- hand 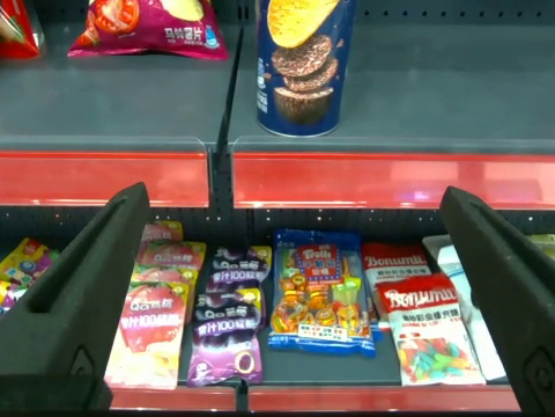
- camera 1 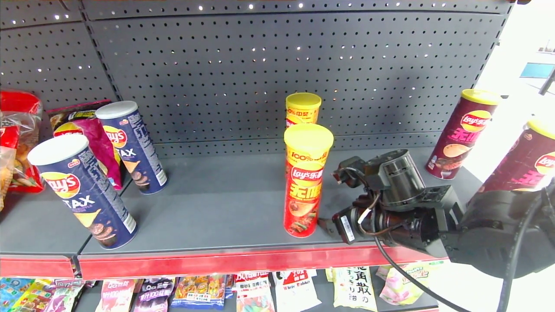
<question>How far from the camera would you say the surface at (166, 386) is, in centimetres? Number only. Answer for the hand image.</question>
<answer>53.4</answer>
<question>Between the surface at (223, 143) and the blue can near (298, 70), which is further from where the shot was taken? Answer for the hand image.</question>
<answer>surface at (223, 143)</answer>
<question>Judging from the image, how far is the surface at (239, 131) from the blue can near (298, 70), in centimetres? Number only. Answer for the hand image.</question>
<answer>6.4</answer>
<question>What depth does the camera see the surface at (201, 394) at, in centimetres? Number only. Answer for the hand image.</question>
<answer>53.7</answer>
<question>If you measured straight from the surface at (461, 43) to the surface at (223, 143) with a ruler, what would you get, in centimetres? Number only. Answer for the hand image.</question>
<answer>33.5</answer>
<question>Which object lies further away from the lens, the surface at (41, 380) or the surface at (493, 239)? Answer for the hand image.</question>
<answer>surface at (493, 239)</answer>
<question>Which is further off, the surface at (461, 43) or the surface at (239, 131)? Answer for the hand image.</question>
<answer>surface at (461, 43)</answer>
